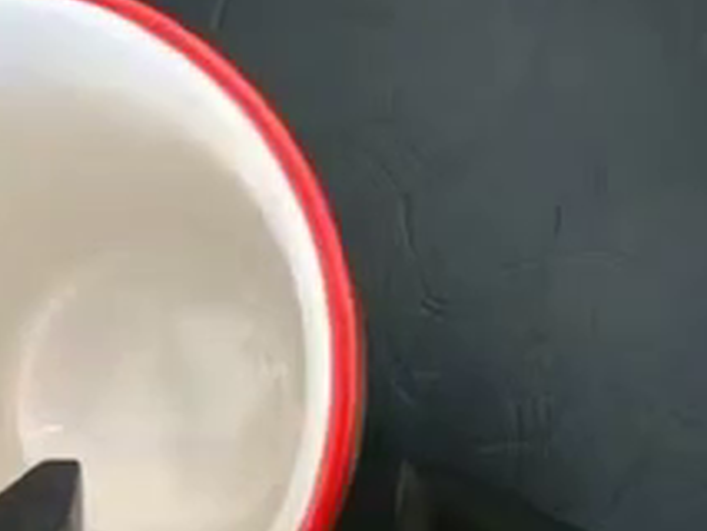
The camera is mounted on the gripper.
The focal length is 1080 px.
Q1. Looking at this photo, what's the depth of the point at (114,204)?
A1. approximately 14.9 cm

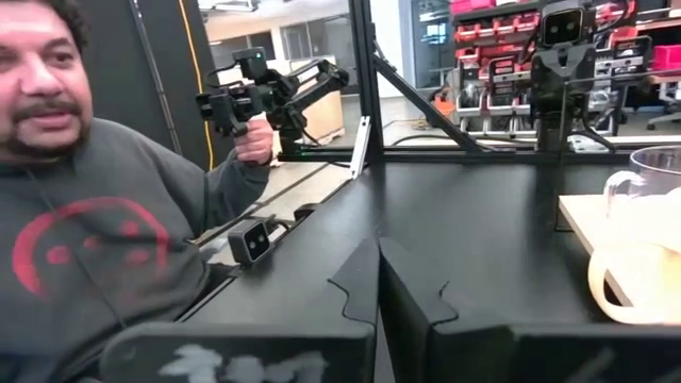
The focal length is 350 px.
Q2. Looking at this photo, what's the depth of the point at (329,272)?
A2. approximately 41.3 cm

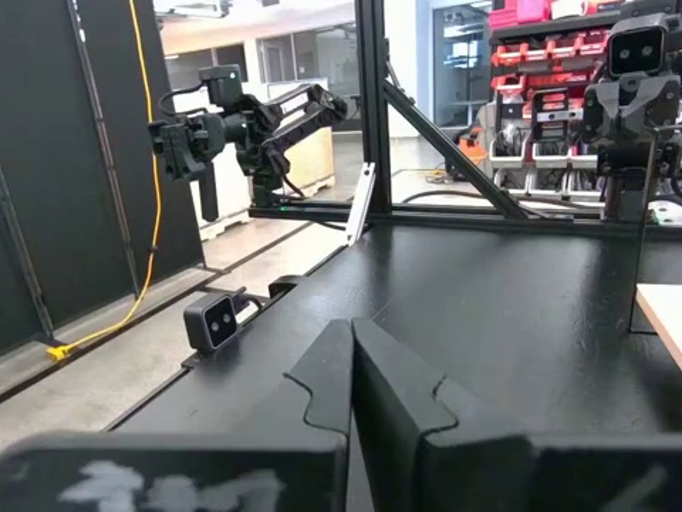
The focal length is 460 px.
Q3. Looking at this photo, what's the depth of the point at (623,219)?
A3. approximately 66.1 cm

